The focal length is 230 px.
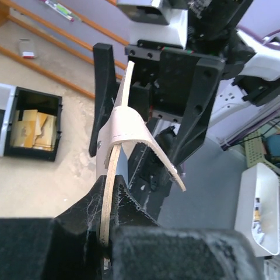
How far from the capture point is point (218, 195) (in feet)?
2.682

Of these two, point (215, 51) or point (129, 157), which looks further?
point (129, 157)

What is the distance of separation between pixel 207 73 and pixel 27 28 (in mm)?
827

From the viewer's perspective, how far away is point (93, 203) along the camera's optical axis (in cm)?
9.3

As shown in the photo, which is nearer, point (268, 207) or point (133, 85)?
point (133, 85)

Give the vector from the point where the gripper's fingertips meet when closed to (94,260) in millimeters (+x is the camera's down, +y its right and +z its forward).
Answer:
(11, 4, -79)

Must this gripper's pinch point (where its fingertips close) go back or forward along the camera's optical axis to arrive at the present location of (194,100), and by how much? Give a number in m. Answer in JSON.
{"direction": "forward", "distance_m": 0.072}

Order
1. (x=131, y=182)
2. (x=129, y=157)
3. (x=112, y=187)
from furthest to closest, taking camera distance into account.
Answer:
1. (x=129, y=157)
2. (x=131, y=182)
3. (x=112, y=187)

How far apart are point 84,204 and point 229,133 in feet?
3.142

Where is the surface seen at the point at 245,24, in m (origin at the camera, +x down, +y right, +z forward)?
(-0.342, 0.312, 0.688)

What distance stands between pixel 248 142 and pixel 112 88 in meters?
0.954

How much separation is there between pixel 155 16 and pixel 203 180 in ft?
2.299

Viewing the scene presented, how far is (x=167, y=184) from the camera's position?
73.1cm

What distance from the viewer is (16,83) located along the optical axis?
0.667 m

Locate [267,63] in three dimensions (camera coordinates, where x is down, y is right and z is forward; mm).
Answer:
(-139, 232, 429)

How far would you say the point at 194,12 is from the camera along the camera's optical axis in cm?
25.3

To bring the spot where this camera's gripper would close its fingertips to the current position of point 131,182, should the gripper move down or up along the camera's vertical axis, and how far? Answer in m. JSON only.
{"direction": "down", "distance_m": 0.100}

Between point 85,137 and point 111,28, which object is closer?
point 85,137

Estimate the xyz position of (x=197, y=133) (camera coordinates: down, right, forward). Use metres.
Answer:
(-0.007, 0.062, 0.247)

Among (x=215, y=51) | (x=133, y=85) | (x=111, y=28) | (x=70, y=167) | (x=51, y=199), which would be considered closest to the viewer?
(x=133, y=85)

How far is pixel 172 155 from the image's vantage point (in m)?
0.225

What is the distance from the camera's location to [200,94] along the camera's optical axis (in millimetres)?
215

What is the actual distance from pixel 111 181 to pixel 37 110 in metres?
0.599

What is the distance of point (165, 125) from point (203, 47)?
0.612 meters

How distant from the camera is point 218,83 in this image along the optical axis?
0.711 ft

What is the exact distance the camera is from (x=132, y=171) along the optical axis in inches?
27.64

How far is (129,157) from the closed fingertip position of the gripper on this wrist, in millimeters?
581
